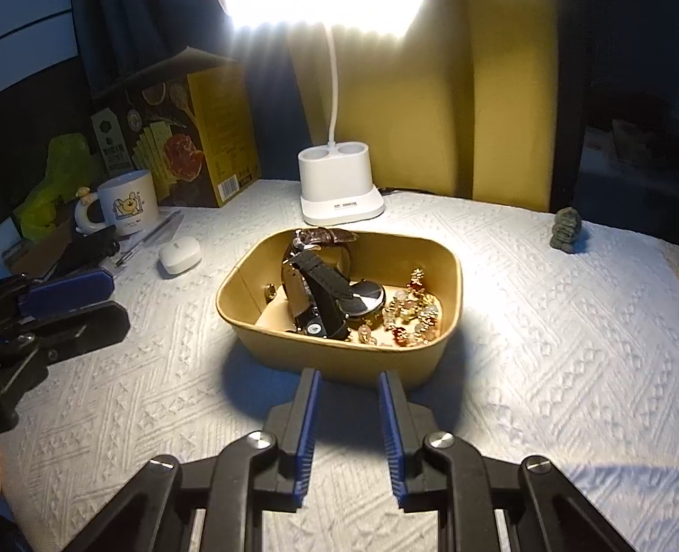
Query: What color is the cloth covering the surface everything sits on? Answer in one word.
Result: White
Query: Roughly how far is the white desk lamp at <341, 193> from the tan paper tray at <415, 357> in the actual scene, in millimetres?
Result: approximately 286 mm
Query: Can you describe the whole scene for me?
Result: A tan container holding a dark-strapped watch and some beaded jewelry sits on a textured cloth, lit by a lamp behind it. A cup with a cartoon on it, a small rounded white object and a printed box are to the left, and a small greenish figurine is to the right. Dark gripper jaws reach in from the bottom, with a yellow curtain in the background.
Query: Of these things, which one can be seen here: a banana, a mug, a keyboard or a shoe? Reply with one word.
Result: Mug
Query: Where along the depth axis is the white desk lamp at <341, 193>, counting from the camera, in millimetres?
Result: approximately 410 mm
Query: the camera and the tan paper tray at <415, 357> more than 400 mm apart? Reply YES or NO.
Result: NO
